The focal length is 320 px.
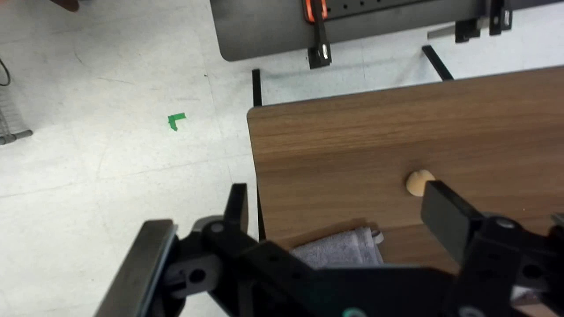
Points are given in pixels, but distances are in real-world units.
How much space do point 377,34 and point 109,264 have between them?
1.66 m

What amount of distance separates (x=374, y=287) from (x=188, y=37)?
1401 mm

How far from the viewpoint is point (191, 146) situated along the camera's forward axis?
4.718 ft

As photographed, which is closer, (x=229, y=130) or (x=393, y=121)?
(x=393, y=121)

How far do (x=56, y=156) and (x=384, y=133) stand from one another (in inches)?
58.43

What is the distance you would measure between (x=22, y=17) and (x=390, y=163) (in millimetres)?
1551

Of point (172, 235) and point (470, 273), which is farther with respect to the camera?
point (172, 235)

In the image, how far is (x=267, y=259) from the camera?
89mm

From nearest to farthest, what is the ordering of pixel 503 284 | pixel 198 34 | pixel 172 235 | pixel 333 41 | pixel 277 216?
pixel 503 284, pixel 172 235, pixel 333 41, pixel 277 216, pixel 198 34

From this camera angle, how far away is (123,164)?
1.47 meters

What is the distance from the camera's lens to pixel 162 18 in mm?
1303

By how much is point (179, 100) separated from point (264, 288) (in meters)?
1.40

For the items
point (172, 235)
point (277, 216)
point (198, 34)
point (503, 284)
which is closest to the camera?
point (503, 284)

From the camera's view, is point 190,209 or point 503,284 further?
point 190,209

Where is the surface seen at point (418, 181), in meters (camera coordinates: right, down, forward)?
(0.271, 0.044, 0.643)

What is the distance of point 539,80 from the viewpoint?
606 mm

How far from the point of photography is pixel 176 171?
1471 millimetres

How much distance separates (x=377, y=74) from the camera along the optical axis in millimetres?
1292

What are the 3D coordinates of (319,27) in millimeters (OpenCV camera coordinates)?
(57, -201, 492)

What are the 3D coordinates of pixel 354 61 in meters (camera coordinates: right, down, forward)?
(0.285, -0.388, 1.280)

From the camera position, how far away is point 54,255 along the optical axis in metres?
1.60

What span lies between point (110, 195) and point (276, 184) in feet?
3.81

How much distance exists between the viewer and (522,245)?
0.347 ft
